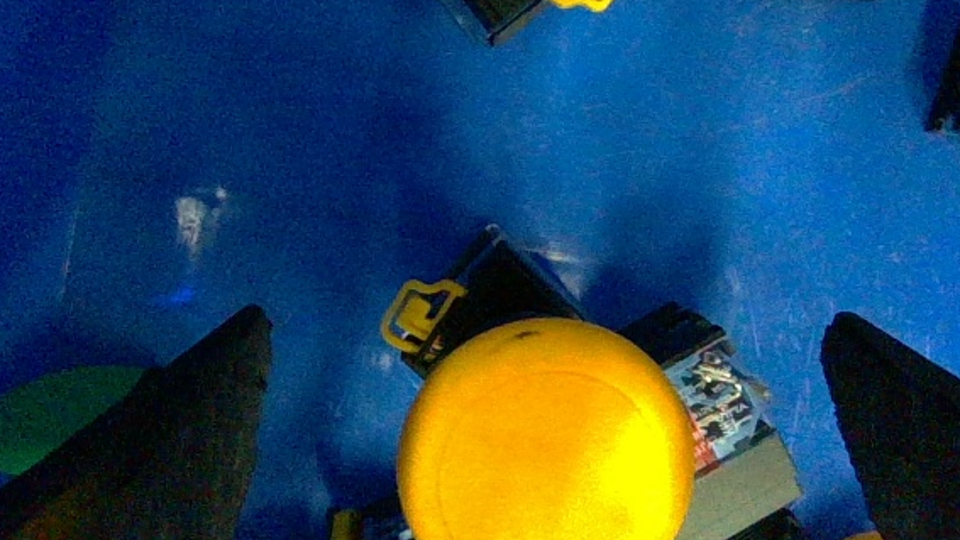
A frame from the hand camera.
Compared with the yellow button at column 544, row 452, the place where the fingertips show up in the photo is higher.
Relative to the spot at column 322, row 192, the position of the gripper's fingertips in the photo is lower.
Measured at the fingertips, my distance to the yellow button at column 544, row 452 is 1 in.
